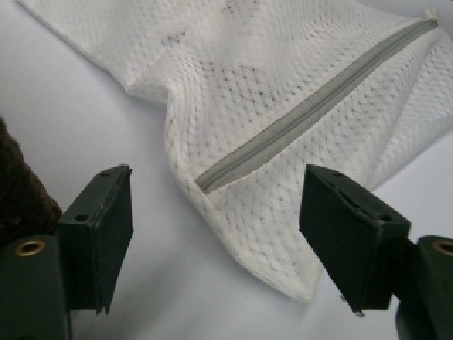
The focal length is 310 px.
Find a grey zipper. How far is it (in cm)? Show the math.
Pixel: (309, 109)
Edge pixels: (311, 95), (325, 113)
Apparent span = √((325 − 311)² + (113 − 95)²) = 23 px
Physical span ≈ 1.6 cm
Distance = focal length × physical span / apparent span = 310 × 1.6 / 23 = 21.6 cm
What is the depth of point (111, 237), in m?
0.08
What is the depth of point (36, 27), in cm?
26.5
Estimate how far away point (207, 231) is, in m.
0.16
